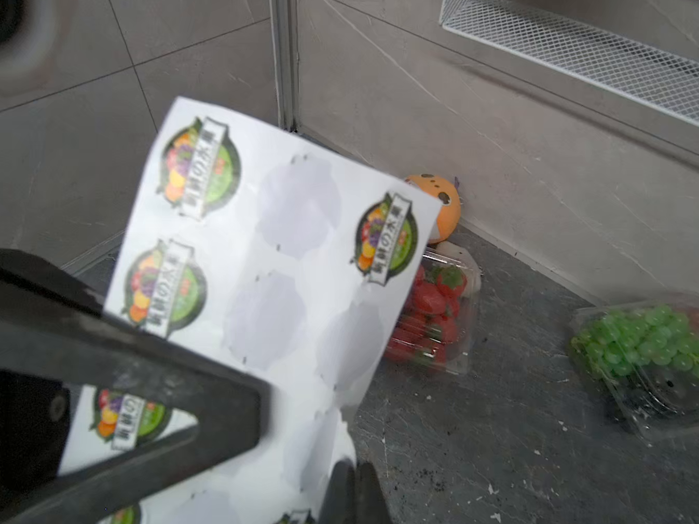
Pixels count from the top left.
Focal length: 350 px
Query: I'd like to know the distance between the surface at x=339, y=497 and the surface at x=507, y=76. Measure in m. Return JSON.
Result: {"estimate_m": 0.552}
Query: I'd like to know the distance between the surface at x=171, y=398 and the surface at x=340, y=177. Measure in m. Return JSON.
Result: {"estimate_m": 0.062}
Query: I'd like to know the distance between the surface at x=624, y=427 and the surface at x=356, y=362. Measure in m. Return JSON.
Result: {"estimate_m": 0.511}
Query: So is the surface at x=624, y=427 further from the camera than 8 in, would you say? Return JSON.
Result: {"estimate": true}
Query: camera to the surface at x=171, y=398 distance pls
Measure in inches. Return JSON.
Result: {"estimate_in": 3.1}
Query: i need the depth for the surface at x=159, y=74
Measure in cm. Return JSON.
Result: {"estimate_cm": 54.3}
